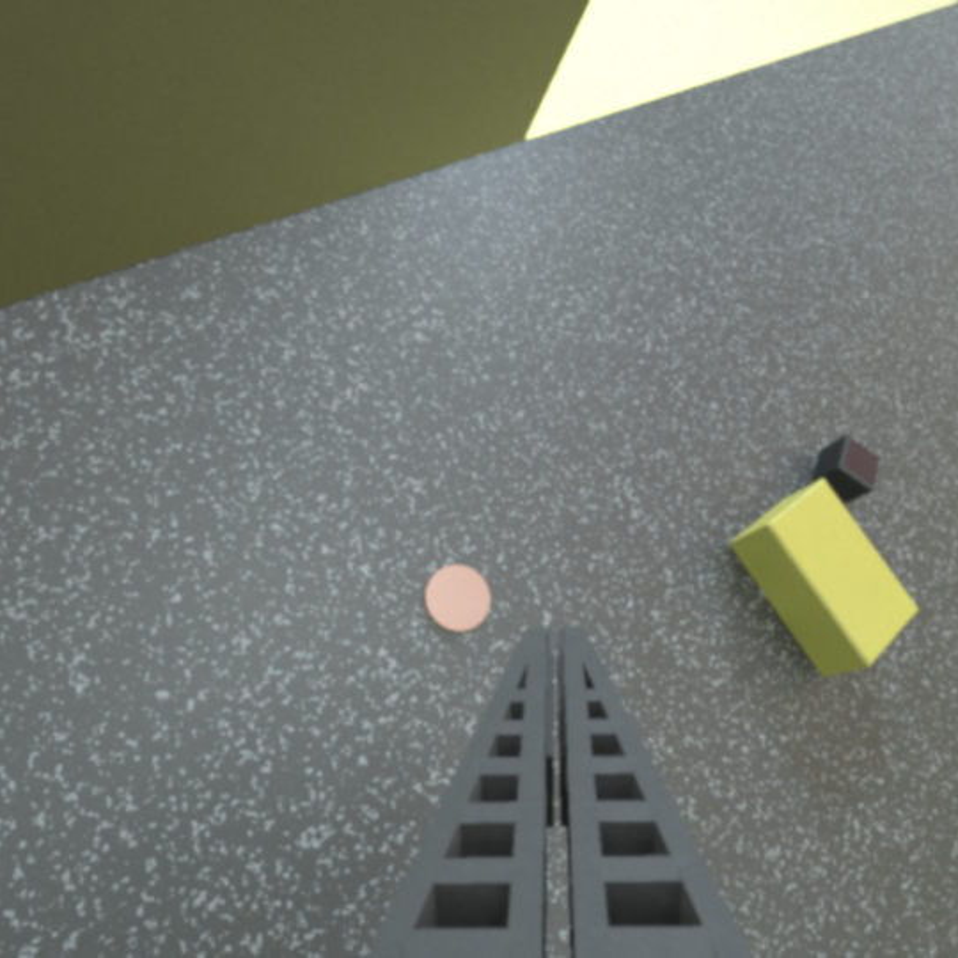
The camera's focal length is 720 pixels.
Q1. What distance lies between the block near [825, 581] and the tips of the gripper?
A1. about 17.4 cm

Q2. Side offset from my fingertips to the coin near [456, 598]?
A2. left: 3.3 cm

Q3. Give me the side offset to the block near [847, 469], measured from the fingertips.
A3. right: 13.2 cm

